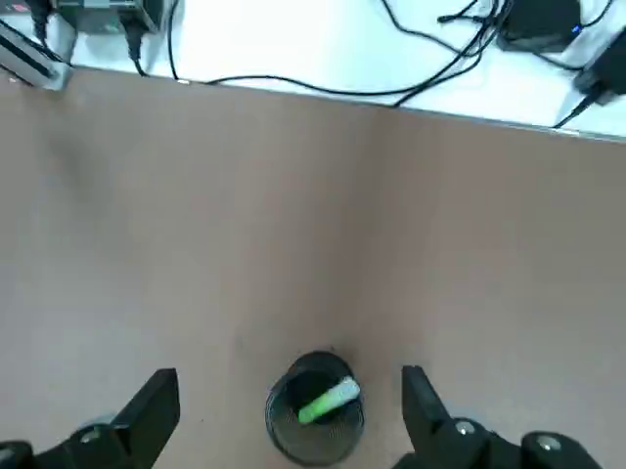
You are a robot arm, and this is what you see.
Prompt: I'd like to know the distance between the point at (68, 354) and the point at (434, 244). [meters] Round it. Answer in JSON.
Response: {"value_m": 0.47}

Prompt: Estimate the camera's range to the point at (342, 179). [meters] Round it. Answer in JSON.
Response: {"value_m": 0.47}

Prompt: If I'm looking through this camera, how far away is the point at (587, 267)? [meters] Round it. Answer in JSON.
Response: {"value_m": 0.42}

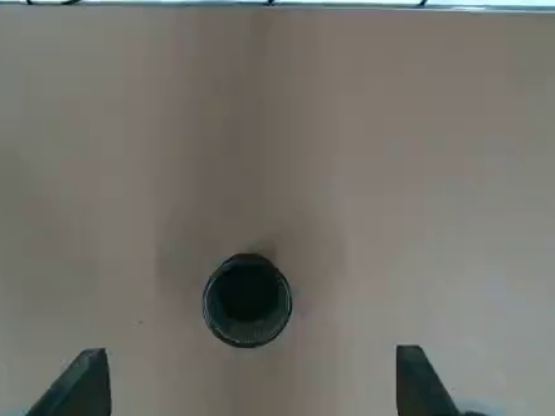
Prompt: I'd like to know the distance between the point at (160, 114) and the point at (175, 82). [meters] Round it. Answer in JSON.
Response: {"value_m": 0.04}

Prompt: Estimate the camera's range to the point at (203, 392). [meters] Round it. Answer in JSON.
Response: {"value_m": 0.58}

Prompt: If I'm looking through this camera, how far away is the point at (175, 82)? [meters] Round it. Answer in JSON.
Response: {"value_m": 0.59}

